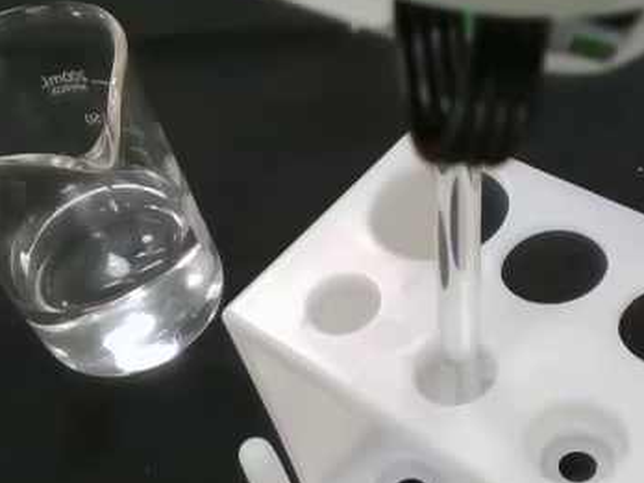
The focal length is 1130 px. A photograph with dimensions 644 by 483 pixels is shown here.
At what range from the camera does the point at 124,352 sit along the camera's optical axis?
0.35m

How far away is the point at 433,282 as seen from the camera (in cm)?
23.7

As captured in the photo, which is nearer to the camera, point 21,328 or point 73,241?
point 73,241

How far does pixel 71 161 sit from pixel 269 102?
0.15 m

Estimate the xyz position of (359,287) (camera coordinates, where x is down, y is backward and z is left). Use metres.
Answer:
(0.010, -0.244, -0.008)

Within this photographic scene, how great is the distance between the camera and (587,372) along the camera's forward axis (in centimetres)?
21.5

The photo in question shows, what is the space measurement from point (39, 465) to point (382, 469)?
0.11 meters

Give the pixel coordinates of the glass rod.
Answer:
[456,282]

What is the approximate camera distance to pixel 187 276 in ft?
1.14

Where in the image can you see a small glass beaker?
(71,226)

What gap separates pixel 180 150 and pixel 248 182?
0.04 m

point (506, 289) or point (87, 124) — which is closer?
point (506, 289)

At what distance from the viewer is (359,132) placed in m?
0.41

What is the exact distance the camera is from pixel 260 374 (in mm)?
260

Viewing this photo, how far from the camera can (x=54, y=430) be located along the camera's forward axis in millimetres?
350

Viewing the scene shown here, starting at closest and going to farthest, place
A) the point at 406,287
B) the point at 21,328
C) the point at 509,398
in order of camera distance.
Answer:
the point at 509,398 < the point at 406,287 < the point at 21,328

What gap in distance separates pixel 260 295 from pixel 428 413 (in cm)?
5.0

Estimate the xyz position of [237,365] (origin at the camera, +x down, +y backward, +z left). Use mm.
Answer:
(39, -351, 26)

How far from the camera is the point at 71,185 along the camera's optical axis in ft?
0.99

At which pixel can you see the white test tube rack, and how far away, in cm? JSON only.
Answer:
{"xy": [624, 465], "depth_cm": 20.1}
